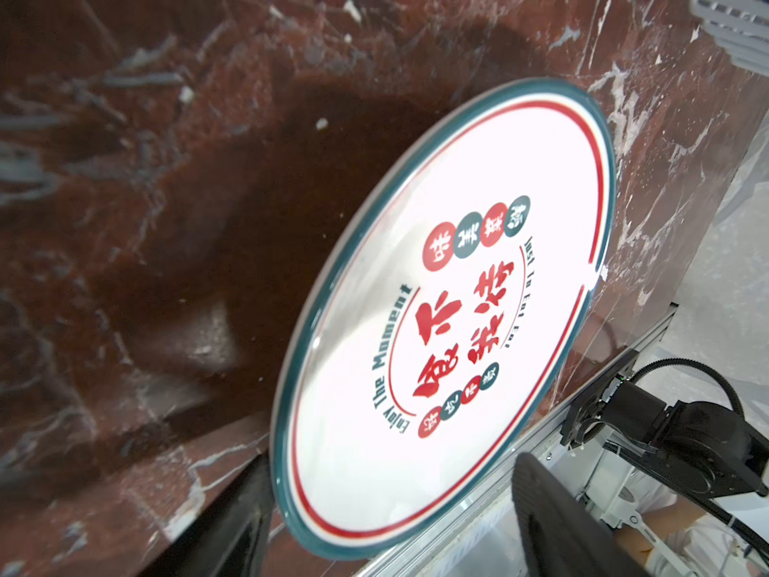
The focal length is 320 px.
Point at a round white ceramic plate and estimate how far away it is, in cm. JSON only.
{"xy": [445, 307], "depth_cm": 14.3}
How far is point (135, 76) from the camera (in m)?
0.06
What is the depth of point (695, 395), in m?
0.63
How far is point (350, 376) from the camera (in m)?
0.12
